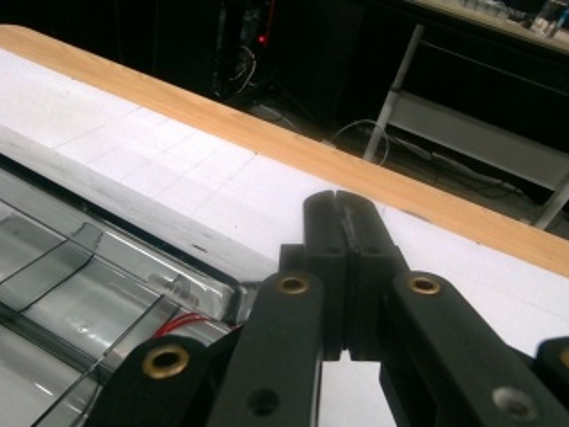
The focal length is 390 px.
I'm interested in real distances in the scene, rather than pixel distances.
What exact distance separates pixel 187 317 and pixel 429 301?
15.9cm

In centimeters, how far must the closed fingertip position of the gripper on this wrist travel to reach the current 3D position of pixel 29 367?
14.8

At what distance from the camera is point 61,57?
18.02 inches

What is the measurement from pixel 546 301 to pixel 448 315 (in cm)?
26.6

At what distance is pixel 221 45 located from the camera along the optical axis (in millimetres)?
1636

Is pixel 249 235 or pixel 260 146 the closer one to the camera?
pixel 249 235

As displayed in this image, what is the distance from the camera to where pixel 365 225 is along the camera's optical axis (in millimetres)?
92

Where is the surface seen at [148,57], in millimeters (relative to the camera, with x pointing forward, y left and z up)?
(1353, 468, 538)

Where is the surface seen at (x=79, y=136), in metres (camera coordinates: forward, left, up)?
(0.312, 0.162, 0.061)

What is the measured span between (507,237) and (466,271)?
11.3 centimetres

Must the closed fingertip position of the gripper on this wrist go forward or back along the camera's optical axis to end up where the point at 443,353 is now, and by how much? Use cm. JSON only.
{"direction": "back", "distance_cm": 5.7}

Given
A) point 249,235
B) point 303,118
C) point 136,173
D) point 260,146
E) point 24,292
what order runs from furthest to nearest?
point 303,118 → point 260,146 → point 136,173 → point 249,235 → point 24,292

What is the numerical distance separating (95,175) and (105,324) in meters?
0.128

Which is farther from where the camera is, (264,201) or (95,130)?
(95,130)

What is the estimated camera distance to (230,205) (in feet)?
0.926

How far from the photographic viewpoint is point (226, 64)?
1760 millimetres

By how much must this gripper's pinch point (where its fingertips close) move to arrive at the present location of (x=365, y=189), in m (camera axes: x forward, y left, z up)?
(0.258, -0.064, 0.030)

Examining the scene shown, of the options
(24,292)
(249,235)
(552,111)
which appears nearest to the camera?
(24,292)

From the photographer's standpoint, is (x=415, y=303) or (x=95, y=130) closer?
(x=415, y=303)

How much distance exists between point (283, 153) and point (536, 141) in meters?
1.407

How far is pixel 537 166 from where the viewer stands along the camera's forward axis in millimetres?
1444

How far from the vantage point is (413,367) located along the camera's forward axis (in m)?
0.064

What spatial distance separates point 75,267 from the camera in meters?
0.212

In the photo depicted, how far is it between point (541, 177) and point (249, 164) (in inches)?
60.47

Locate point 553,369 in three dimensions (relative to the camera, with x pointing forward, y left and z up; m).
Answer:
(0.053, -0.039, -0.022)

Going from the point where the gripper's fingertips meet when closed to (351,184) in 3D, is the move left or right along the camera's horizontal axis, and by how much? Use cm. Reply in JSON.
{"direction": "right", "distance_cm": 5.1}

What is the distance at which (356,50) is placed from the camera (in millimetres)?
1466
